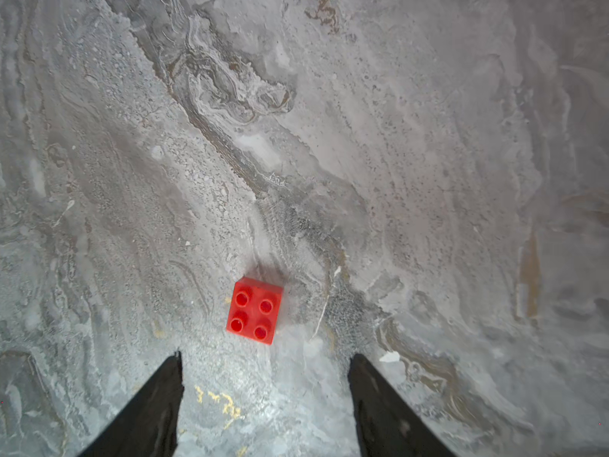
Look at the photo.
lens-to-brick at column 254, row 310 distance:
16.2 centimetres
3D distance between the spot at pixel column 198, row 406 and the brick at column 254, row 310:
9.0 centimetres
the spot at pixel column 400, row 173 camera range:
17.9 centimetres
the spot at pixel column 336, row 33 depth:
17.9 centimetres
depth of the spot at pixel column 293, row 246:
18.0 centimetres
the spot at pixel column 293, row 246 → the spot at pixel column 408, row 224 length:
7.7 centimetres
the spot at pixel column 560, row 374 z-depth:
17.9 centimetres
